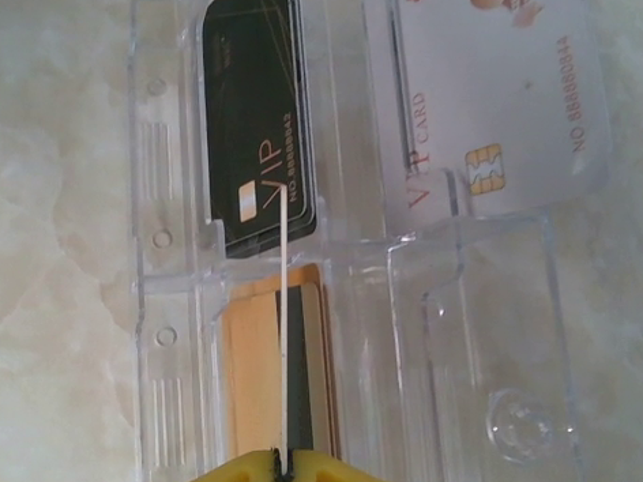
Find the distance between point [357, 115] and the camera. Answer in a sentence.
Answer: The range from the camera to point [357, 115] is 23.3 centimeters.
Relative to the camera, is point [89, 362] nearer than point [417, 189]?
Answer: No
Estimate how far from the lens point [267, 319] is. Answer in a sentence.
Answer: The depth of point [267, 319] is 14.7 centimeters.
